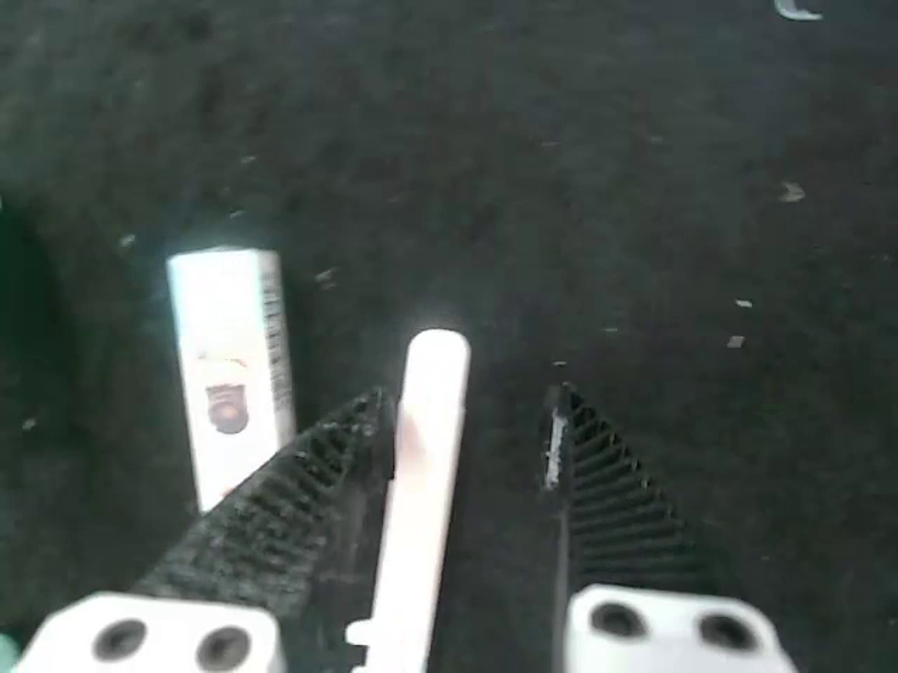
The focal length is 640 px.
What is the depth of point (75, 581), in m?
0.146
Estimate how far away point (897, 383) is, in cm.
13.5
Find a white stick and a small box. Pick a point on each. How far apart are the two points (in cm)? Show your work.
White stick: pixel (427, 422), depth ≈ 12.8 cm
Small box: pixel (232, 363), depth ≈ 12.3 cm
Difference across the image ≈ 3.9 cm
Depth difference = 12.8 - 12.3 = 0.5 cm
Distance = sqrt(difference across the image^2 + depth difference^2) = sqrt(3.9^2 + 0.5^2) = 3.9 cm
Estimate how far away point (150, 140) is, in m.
0.137
